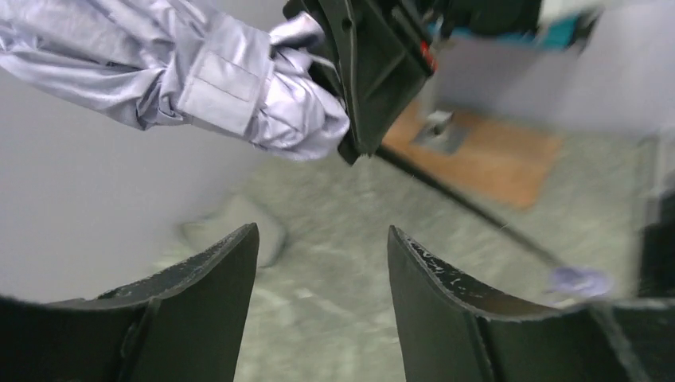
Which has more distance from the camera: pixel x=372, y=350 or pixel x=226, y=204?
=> pixel x=226, y=204
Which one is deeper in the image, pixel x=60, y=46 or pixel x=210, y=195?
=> pixel x=210, y=195
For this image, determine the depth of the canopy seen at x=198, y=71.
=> roughly 147 mm
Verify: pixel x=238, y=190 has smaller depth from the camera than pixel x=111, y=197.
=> no
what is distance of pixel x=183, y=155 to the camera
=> roughly 625 mm
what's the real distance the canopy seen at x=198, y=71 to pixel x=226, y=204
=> roughly 568 mm
